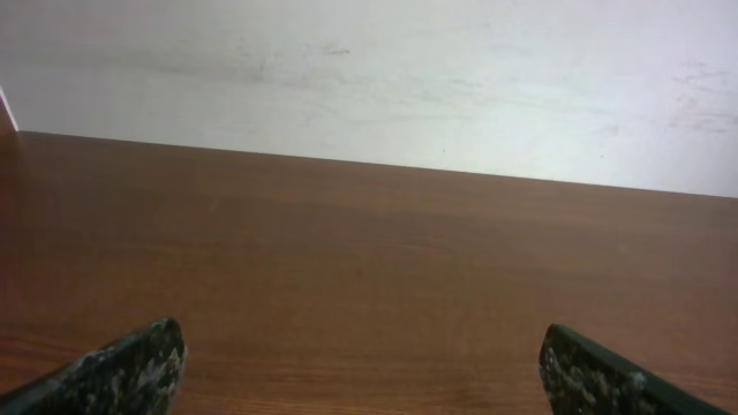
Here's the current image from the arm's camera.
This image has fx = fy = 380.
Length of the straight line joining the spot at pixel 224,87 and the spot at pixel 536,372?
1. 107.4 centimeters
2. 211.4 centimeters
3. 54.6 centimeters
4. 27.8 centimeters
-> 3. 54.6 centimeters
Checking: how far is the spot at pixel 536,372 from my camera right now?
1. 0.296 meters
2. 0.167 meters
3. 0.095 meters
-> 1. 0.296 meters
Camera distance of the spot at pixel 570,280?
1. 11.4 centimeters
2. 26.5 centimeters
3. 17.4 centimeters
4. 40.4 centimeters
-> 4. 40.4 centimeters
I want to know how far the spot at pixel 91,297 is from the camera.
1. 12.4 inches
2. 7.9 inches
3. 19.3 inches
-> 1. 12.4 inches
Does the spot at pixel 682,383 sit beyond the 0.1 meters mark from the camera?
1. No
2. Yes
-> 2. Yes
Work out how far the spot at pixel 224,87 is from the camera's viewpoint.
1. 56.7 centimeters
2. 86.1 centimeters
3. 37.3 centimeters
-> 1. 56.7 centimeters
